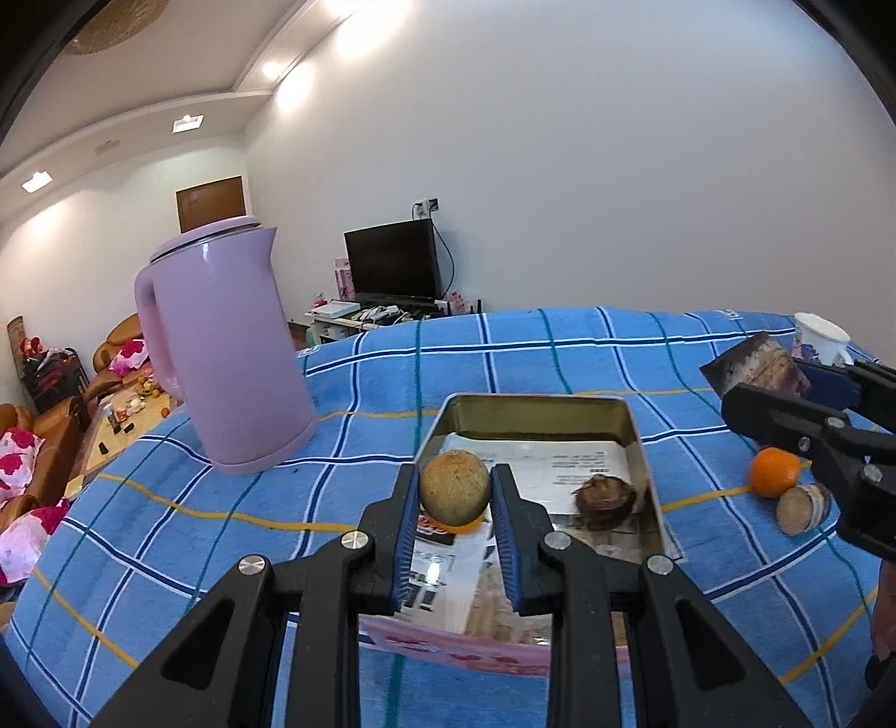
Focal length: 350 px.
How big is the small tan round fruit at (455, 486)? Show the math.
Actual size ≈ 2.6 cm
Endpoints: (455, 449), (455, 526)
Apparent size = 526 - 449 = 77 px
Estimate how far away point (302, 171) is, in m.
2.369
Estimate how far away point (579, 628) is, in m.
0.050
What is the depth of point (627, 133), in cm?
94.8
